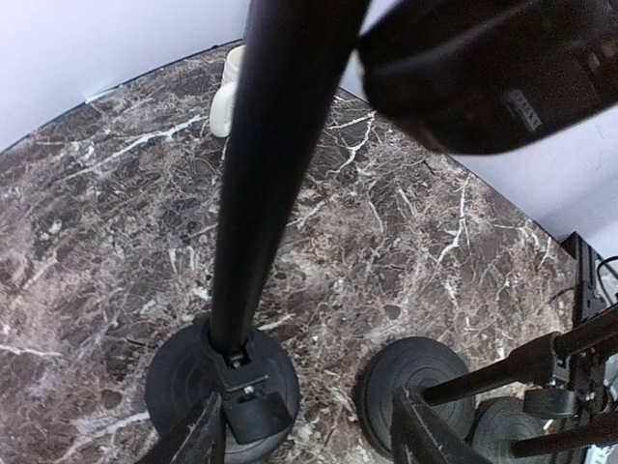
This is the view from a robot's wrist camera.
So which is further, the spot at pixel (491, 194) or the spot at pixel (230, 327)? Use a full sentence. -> Ranking the spot at pixel (491, 194) and the spot at pixel (230, 327) by depth, the farther comes out as the spot at pixel (491, 194).
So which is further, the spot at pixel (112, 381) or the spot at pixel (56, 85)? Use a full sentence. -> Ranking the spot at pixel (112, 381) and the spot at pixel (56, 85) by depth, the farther comes out as the spot at pixel (56, 85).
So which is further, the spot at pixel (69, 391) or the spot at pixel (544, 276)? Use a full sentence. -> Ranking the spot at pixel (69, 391) and the spot at pixel (544, 276) by depth, the farther comes out as the spot at pixel (544, 276).
